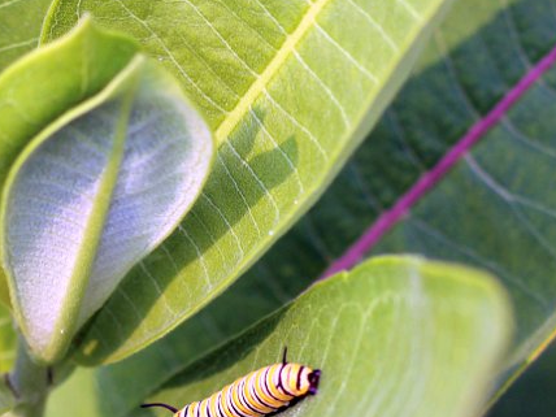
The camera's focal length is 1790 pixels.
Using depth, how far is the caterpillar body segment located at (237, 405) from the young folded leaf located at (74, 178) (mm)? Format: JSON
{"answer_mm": 50}

